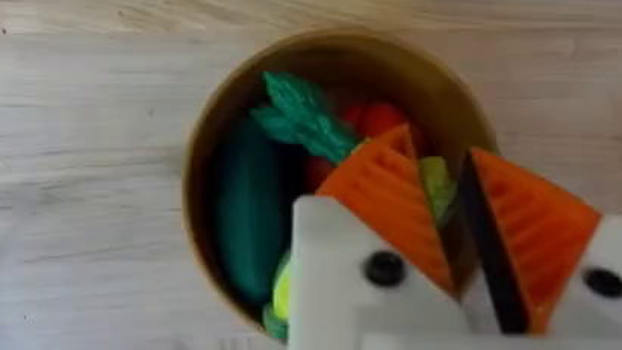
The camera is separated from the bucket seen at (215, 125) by 249 millimetres.
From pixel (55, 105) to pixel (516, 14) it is 295 millimetres.
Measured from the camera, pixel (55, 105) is 327 millimetres away.
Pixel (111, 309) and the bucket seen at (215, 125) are 141 millimetres apart.
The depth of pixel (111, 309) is 318 millimetres.
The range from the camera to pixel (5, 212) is 319 millimetres.
